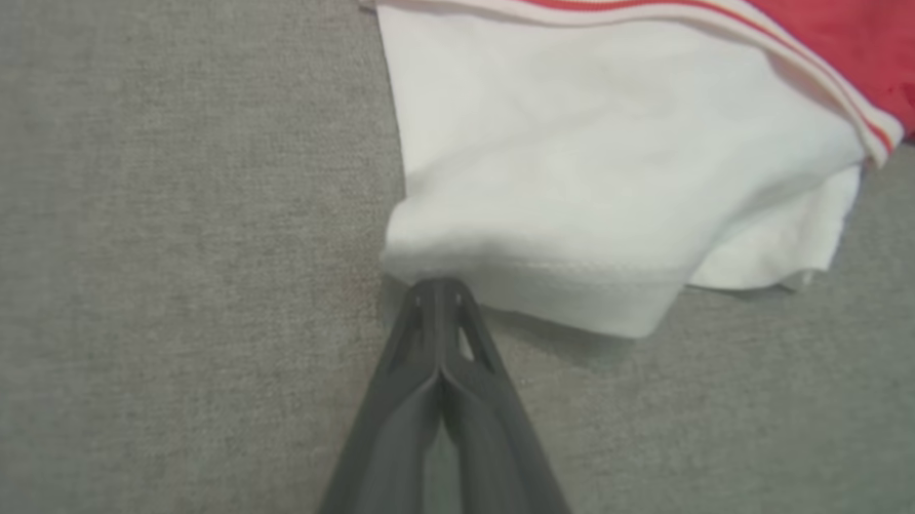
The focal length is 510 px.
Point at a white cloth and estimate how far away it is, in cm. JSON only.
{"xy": [633, 161], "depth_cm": 10.5}
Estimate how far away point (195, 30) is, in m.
0.131
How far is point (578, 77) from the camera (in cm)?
12.5
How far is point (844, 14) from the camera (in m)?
0.152
